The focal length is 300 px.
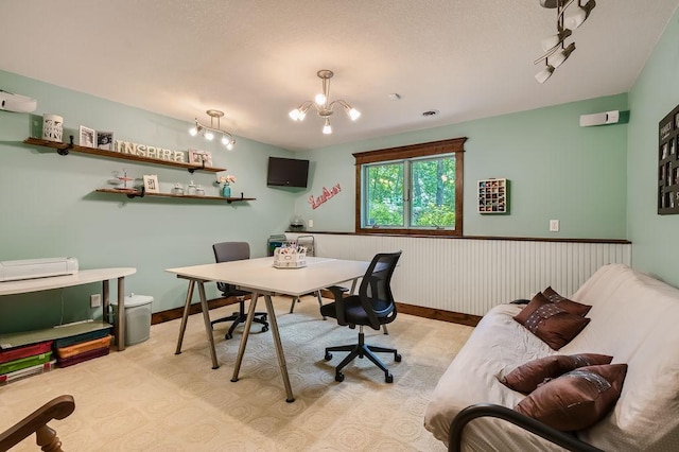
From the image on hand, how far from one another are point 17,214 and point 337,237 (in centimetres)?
349

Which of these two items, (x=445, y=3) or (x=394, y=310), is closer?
(x=445, y=3)

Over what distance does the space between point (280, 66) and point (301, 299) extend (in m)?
3.37

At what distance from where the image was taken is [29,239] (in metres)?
2.77

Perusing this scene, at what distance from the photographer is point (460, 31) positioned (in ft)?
6.57

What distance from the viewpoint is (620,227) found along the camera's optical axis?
298 cm

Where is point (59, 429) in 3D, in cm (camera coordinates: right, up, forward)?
(-164, -119, 178)

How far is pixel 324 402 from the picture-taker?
2055 millimetres

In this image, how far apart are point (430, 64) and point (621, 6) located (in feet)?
3.70

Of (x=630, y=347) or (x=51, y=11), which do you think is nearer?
(x=630, y=347)

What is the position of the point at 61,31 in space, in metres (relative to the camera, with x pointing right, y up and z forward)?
(-1.88, 1.32, 2.05)

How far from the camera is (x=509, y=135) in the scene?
3.51 m

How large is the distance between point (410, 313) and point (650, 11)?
11.3 ft

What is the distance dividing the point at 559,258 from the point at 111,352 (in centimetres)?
445

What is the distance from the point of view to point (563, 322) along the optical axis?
6.58 ft

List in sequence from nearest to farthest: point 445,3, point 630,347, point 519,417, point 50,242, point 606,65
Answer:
point 519,417 → point 630,347 → point 445,3 → point 606,65 → point 50,242

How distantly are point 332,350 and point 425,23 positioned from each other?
2556 millimetres

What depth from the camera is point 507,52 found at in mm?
2244

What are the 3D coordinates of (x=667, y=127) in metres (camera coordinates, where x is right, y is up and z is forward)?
(2.01, 0.60, 1.85)

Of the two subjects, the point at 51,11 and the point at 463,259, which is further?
the point at 463,259

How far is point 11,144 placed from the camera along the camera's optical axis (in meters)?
2.68

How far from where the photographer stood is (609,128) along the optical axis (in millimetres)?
2984

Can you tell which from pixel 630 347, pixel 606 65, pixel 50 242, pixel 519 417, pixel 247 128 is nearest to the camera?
pixel 519 417
